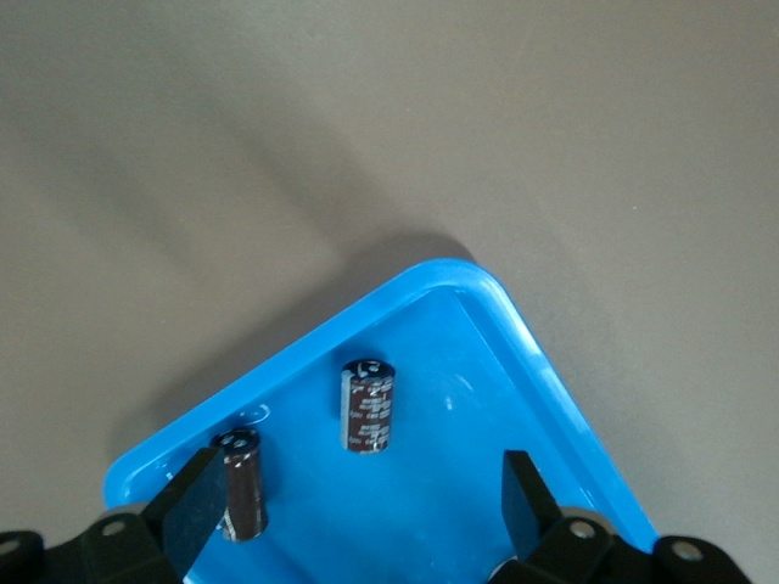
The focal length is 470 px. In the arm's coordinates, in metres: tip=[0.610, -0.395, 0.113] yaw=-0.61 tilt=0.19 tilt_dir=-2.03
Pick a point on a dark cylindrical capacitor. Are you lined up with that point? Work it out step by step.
Dark cylindrical capacitor: pixel (366, 377)
Where the gripper would land: (369, 350)
Offset right in the picture ≈ -0.001 m
Offset up in the picture ≈ -0.006 m
Picture right, in the arm's axes = (cos(yaw), sin(yaw)) = (cos(-0.61), sin(-0.61)) = (0.820, -0.573)
Picture up, in the arm's axes = (-sin(yaw), cos(yaw)) = (0.573, 0.820)
Move = offset right × picture right + offset up × picture up = -0.001 × (0.820, -0.573) + (-0.006) × (0.573, 0.820) = (-0.004, -0.004) m
Target = tip + move = (0.610, -0.395) + (-0.004, -0.004) = (0.606, -0.399) m
Distance to move = √((-0.004)² + (-0.004)²) = 0.006 m
Lined up (within 0.02 m)? 0.006 < 0.02, so yes
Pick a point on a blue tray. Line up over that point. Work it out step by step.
Blue tray: pixel (409, 511)
Where the gripper would land: (369, 350)
Offset right in the picture ≈ 0.022 m
Offset up in the picture ≈ -0.115 m
Picture right, in the arm's axes = (cos(yaw), sin(yaw)) = (cos(-0.61), sin(-0.61)) = (0.820, -0.573)
Picture up, in the arm's axes = (-sin(yaw), cos(yaw)) = (0.573, 0.820)
Move = offset right × picture right + offset up × picture up = 0.022 × (0.820, -0.573) + (-0.115) × (0.573, 0.820) = (-0.048, -0.107) m
Target = tip + move = (0.610, -0.395) + (-0.048, -0.107) = (0.562, -0.502) m
Distance to move = √((-0.048)² + (-0.107)²) = 0.117 m
Lined up to begin with (within 0.02 m)? 0.117 ≥ 0.02, so no
